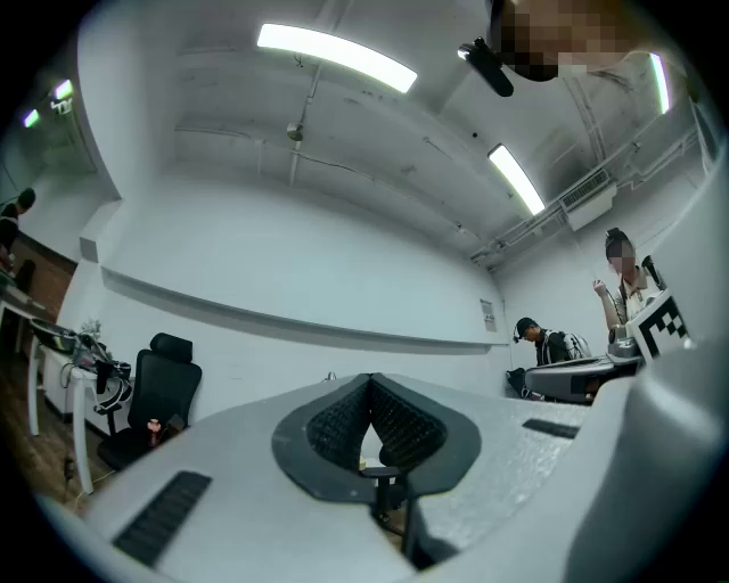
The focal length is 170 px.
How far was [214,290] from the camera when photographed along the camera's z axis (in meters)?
1.106

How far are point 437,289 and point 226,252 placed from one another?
2.494m

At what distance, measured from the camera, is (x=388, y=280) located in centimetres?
195.1

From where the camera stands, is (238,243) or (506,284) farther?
(506,284)

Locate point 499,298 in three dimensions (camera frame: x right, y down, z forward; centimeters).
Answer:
(293.6, 20.1, 324.7)

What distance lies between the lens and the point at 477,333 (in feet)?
7.811

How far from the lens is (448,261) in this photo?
275.2 centimetres

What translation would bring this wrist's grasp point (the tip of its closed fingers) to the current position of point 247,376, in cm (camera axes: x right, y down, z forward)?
(-94.0, 62.9, 100.4)

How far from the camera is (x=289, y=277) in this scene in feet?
4.751

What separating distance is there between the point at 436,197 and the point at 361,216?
122.0 cm

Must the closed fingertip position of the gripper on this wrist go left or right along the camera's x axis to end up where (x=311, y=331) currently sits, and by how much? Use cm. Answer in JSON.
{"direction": "left", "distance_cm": 50.4}

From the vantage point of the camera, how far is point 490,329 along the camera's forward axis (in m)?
2.600

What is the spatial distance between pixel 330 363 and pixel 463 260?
116.83 inches

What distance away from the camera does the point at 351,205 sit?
86.85 inches

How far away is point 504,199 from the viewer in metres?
2.144

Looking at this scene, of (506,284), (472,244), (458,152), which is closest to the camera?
(458,152)

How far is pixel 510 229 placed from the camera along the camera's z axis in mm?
2556

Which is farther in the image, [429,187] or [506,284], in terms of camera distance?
[506,284]

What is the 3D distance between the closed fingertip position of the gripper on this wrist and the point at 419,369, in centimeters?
203.8

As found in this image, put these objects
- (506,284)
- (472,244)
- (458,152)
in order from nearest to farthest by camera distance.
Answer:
1. (458,152)
2. (472,244)
3. (506,284)

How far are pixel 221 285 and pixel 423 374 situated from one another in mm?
2208

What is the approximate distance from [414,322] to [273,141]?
100.23 inches

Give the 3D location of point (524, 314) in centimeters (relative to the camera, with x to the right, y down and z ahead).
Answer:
(315.9, 50.2, 270.9)

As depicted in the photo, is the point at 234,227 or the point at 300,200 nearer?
the point at 234,227

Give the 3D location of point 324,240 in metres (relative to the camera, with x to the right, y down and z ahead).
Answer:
(-0.450, -0.524, 1.769)

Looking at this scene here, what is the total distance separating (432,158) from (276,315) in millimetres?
2515

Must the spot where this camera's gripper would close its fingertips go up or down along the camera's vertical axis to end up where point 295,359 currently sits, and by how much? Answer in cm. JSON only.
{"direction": "down", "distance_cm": 53.7}
